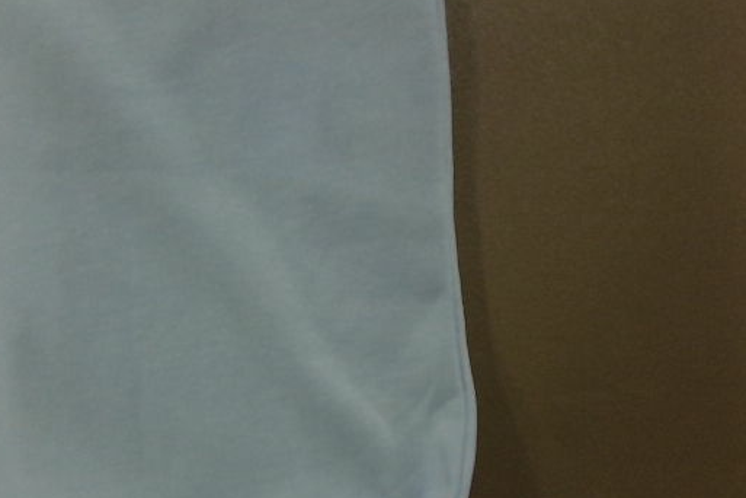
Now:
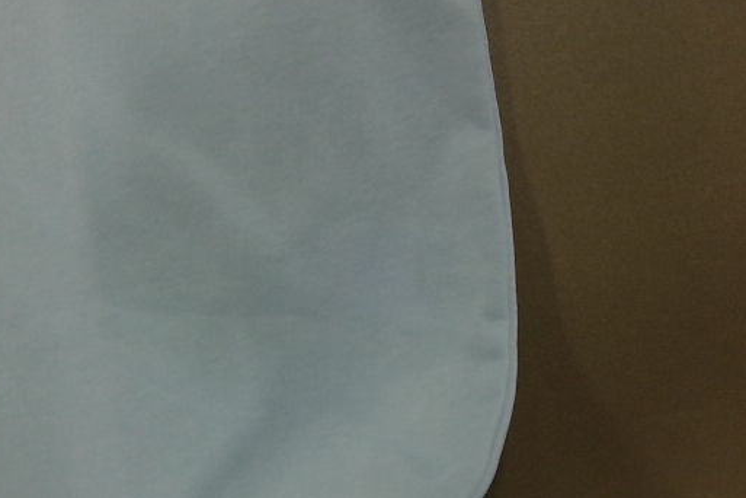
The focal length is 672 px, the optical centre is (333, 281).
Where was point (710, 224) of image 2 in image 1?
[634, 160]
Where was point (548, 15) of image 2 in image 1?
out of view
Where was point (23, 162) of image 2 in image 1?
out of view
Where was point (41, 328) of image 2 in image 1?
out of view
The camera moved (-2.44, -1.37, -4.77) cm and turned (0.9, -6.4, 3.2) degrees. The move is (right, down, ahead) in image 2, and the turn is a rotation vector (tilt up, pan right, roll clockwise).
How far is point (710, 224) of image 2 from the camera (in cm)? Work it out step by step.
Same point in image 1: (634, 160)
Lens distortion: small
Corrected for the turn = (634, 160) rotated by (-0.9, 6.4, -3.2) degrees = (721, 144)
Shift in y = 144 - 224 = -80 px
Pixels from centre = 144 - 281 = -137 px
Depth = (focal length * move down - pixels from centre * move ahead) / shift = (672 * (-1.37) - (-137) * (-4.77)) / (-80) = (-920.64 - 653.49) / (-80) = -1574.13 / (-80) = 19.7 cm
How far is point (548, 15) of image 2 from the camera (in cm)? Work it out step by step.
Same point in image 1: out of view, so can't triangulate
Depth by eye ~ 20.6 cm
